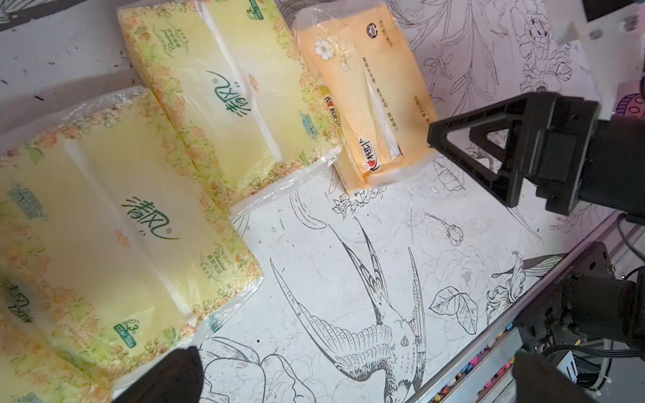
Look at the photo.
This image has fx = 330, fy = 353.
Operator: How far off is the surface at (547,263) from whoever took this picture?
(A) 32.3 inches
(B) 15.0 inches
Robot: (B)
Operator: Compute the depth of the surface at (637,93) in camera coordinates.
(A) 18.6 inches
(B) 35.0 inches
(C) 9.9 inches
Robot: (A)
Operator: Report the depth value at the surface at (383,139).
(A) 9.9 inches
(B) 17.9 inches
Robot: (A)
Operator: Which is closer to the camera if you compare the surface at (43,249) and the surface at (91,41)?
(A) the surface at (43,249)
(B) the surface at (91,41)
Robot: (A)
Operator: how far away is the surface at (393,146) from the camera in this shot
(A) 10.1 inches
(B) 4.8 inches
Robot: (A)
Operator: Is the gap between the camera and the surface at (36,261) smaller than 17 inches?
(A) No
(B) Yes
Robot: (B)
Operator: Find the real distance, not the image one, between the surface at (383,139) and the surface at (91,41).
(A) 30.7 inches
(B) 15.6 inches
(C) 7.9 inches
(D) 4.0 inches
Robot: (C)
